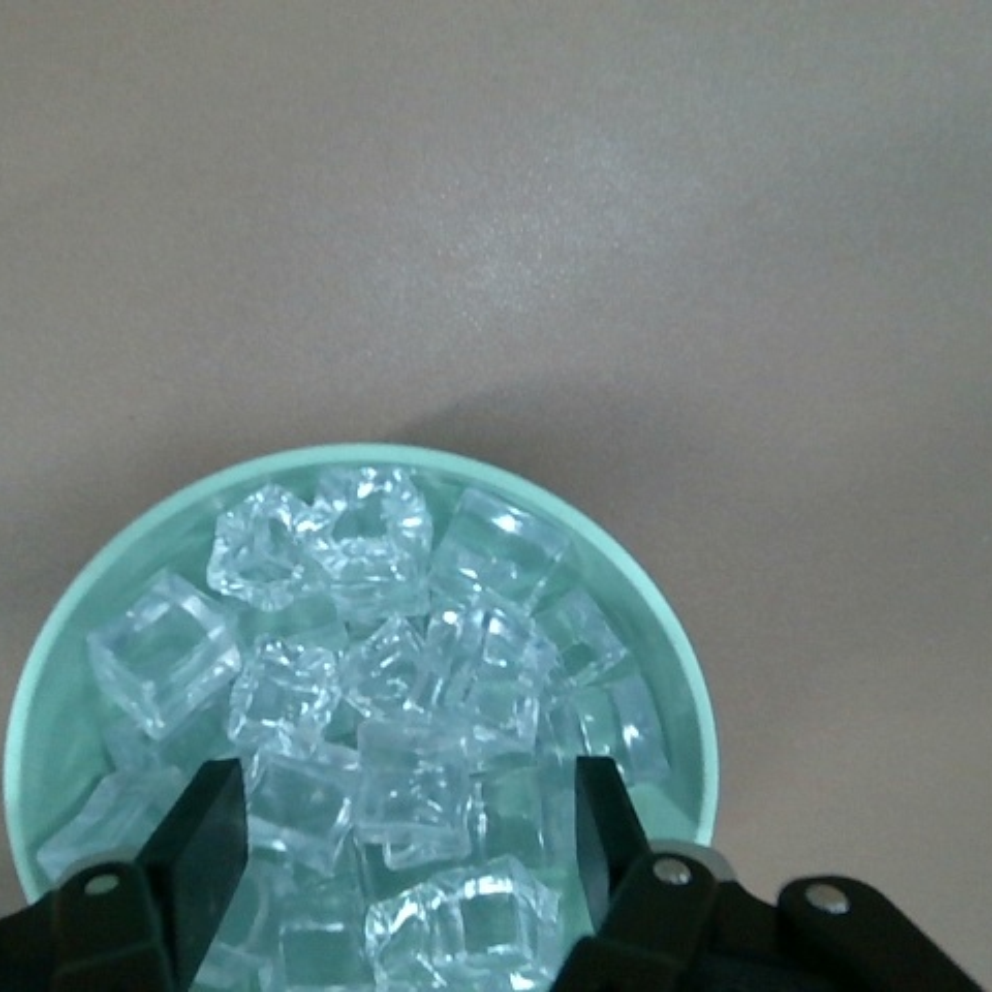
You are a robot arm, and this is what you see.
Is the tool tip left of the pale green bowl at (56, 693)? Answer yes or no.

No.

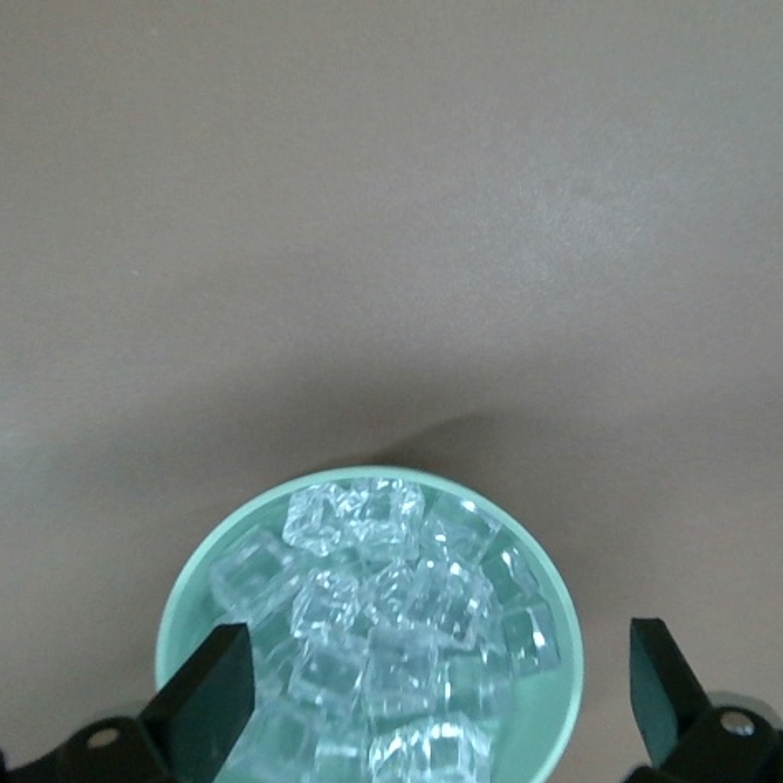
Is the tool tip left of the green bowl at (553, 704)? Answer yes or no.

Yes.

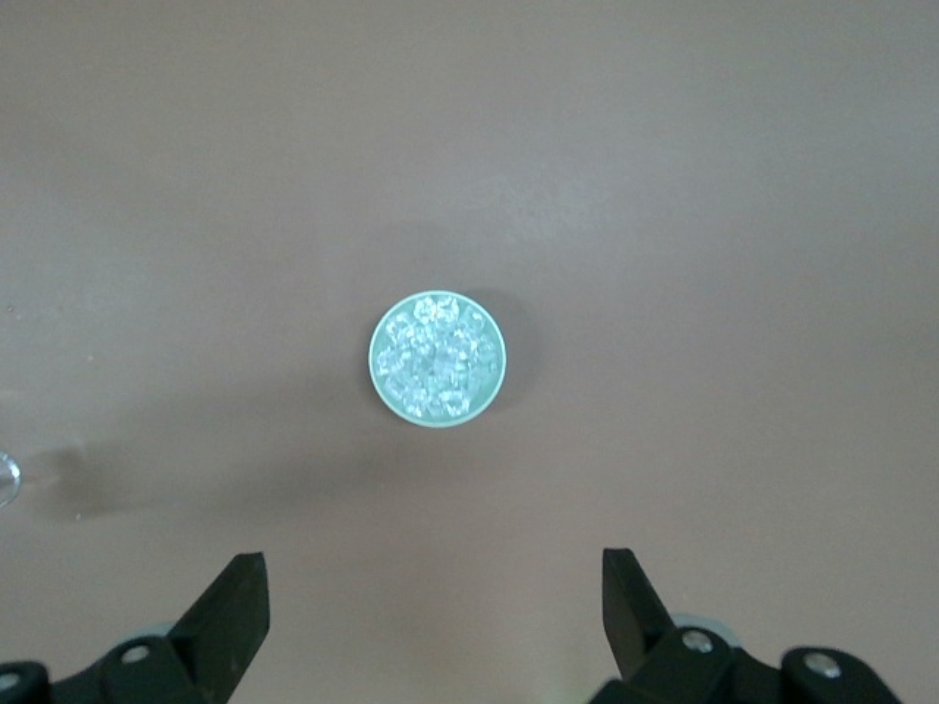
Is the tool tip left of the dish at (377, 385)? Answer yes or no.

No.

